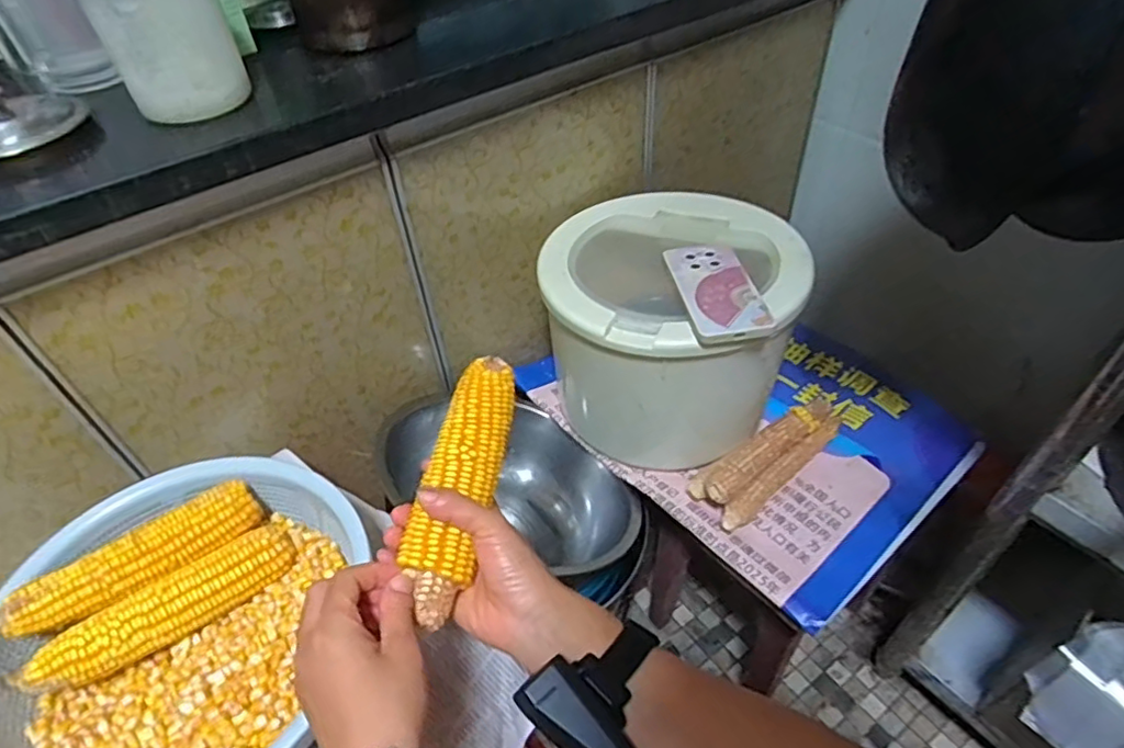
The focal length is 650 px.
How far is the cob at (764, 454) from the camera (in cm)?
73.1
